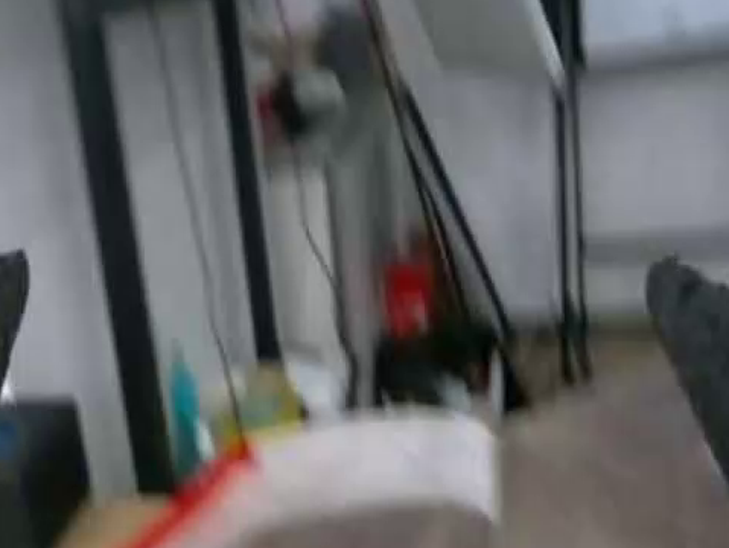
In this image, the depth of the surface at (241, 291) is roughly 1.5 m.
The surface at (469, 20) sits 1.8 m from the camera.
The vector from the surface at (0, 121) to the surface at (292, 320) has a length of 1.2 m.
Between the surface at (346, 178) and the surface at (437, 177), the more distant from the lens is the surface at (437, 177).
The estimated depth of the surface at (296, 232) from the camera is 1.9 m.
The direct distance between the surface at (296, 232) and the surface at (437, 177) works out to 1.0 m.
